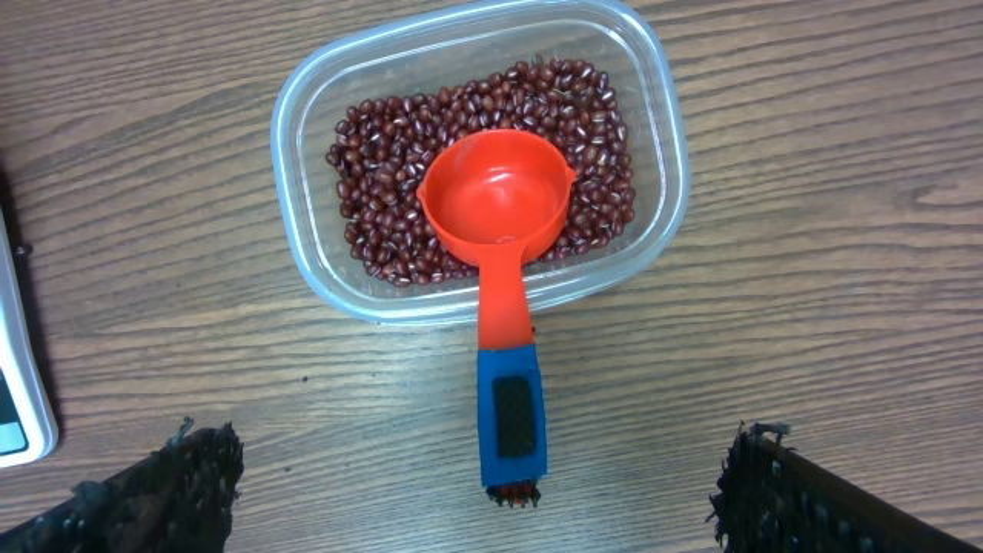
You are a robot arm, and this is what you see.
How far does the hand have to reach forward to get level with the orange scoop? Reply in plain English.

Still 16.0 cm.

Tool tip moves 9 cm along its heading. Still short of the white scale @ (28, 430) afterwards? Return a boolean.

true

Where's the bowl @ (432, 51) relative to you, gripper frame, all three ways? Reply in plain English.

The bowl is 2.3 cm left, 6.9 cm up and 14.9 cm forward.

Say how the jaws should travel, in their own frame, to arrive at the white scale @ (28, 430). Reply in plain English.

Measured from the fingertips in the gripper's own frame, the white scale @ (28, 430) lies 24.5 cm left, 11.4 cm down and 13.1 cm forward.

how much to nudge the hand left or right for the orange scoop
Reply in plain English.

My estimate is 0.2 cm right.

